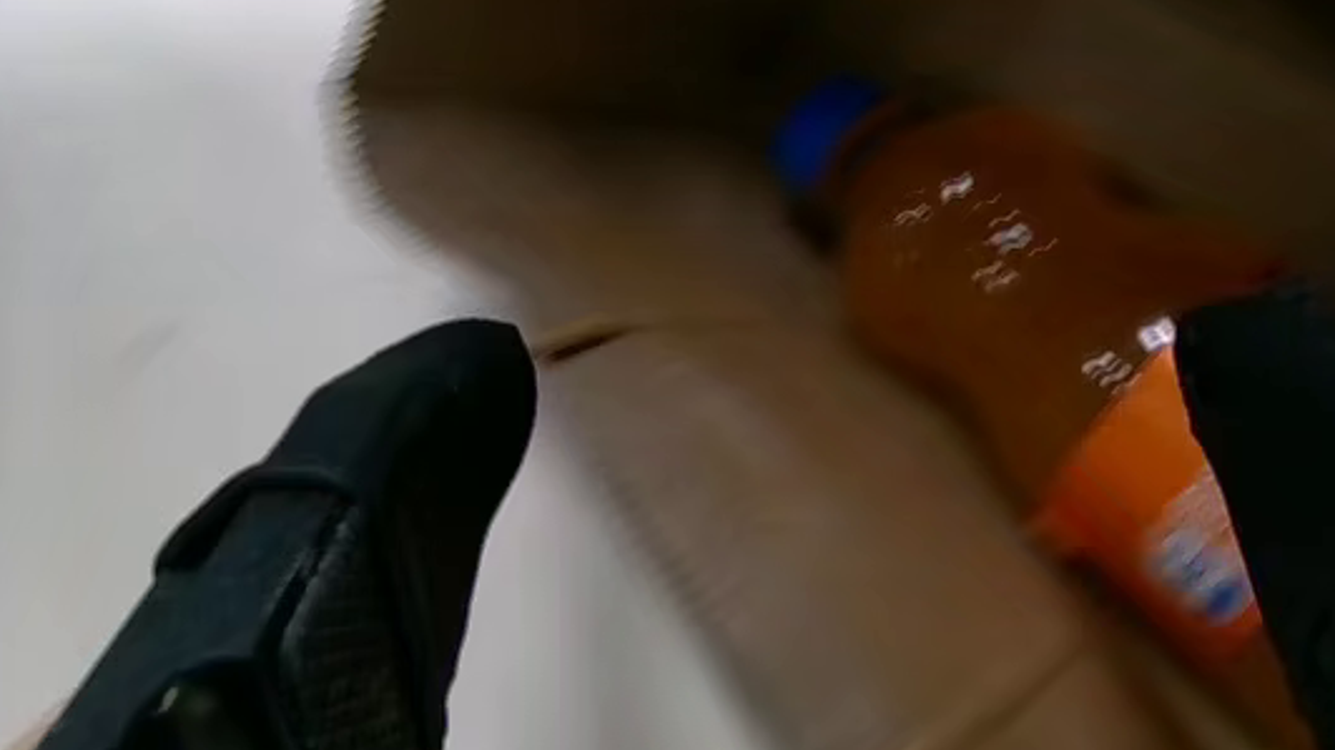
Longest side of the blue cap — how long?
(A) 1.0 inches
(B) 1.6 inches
A

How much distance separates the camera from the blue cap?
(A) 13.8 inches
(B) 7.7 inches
B

